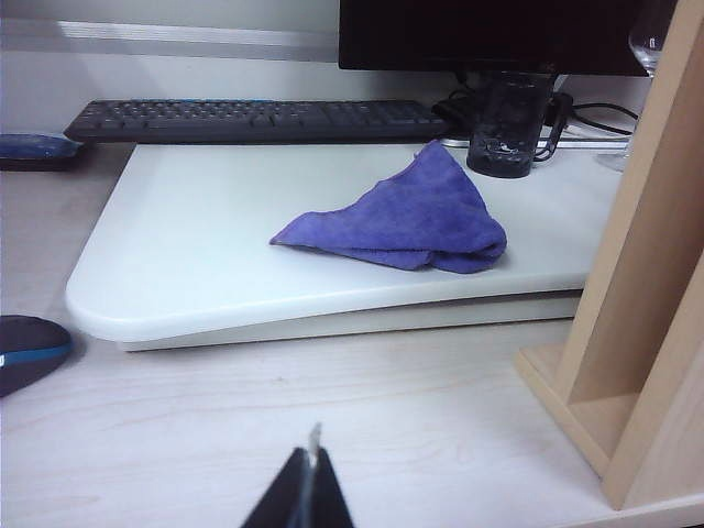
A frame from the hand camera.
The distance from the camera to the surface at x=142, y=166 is 50.3 cm.
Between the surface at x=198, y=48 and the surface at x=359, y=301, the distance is 48.4 cm.
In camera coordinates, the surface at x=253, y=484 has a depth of 27.1 cm.
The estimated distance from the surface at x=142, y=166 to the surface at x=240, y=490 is 35.7 cm.
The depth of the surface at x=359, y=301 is 34.4 cm.
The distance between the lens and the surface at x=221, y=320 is 31.8 cm.
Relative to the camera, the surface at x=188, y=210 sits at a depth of 42.7 cm.
